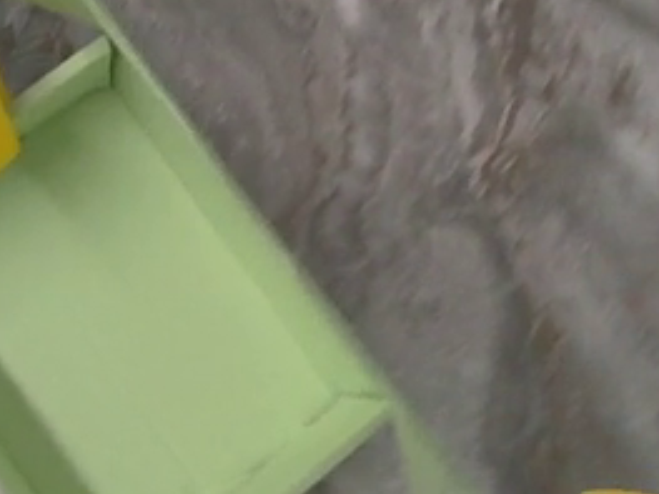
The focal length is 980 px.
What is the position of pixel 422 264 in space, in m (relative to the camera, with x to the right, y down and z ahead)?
(0.037, 0.006, 0.392)

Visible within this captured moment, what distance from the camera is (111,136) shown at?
1.075 feet

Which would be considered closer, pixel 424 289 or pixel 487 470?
pixel 487 470

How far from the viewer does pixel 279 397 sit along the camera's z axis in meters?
0.321

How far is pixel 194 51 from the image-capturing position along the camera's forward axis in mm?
448

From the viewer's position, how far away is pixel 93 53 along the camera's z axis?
0.317 m

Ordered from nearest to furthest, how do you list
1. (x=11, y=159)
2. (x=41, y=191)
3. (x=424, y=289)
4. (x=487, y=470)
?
(x=11, y=159) < (x=41, y=191) < (x=487, y=470) < (x=424, y=289)

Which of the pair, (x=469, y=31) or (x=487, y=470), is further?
(x=469, y=31)

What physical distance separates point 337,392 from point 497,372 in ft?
0.252

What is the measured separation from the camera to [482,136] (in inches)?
17.01

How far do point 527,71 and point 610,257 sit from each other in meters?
0.105

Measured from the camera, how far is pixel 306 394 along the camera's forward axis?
322mm

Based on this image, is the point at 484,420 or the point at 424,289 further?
the point at 424,289

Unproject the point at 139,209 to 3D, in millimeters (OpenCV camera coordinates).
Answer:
(-63, -13, 325)

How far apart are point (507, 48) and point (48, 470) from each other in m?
0.286

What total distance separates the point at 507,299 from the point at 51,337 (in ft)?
0.571

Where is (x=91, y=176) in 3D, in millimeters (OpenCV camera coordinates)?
(-79, -24, 324)

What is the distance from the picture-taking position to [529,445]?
13.90 inches

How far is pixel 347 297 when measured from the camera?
0.381 meters

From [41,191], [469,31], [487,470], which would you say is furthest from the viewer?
[469,31]

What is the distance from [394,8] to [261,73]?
0.080 m

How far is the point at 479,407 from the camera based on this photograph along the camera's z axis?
35.9cm

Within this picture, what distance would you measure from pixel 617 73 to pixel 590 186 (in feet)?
0.242
